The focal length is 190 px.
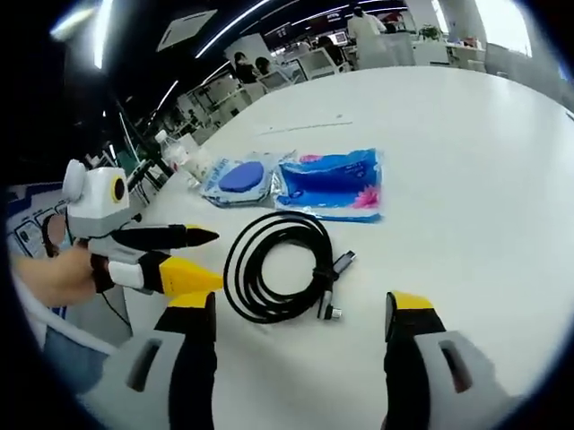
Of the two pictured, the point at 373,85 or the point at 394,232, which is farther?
the point at 373,85

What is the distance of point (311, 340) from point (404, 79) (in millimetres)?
693

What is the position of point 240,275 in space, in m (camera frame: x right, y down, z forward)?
(-0.063, 0.075, 0.203)

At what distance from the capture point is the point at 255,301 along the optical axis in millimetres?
167

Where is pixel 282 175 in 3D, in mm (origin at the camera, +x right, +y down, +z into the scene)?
(-17, -48, 252)

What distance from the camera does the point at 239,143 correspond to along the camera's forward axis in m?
0.520

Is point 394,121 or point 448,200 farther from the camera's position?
point 394,121

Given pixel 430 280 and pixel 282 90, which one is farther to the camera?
pixel 282 90

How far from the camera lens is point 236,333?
155 millimetres

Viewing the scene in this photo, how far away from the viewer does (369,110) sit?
1.117ft

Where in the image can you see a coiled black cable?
(278,264)

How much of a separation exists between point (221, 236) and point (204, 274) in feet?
0.504

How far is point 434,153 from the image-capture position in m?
0.195

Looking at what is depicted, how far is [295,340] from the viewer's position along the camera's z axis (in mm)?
133

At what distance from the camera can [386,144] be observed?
24.7cm

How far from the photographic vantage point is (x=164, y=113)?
3863 mm

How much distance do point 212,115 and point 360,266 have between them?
5528 millimetres

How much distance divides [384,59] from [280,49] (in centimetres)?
273.7
